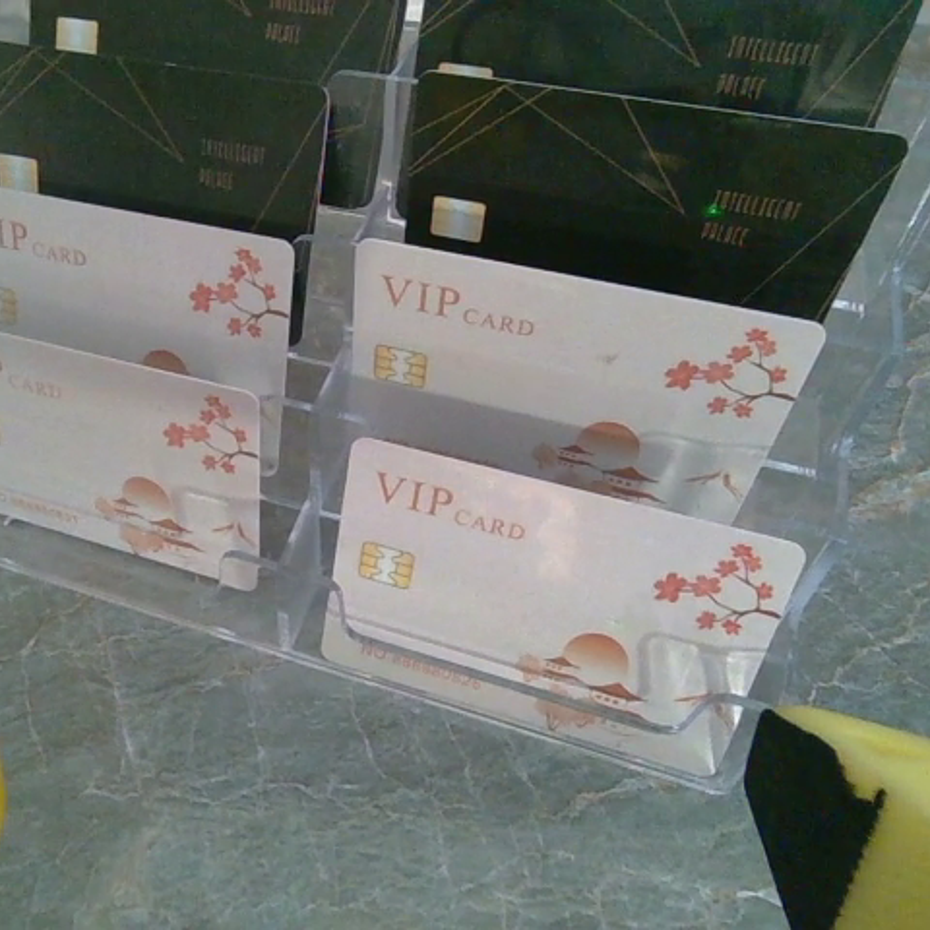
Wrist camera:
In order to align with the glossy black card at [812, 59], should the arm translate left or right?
Right, no doubt.
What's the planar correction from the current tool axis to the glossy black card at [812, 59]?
You'd move 3.1in right and 3.1in up.
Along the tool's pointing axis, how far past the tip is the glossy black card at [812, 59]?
Around 3.3in forward.
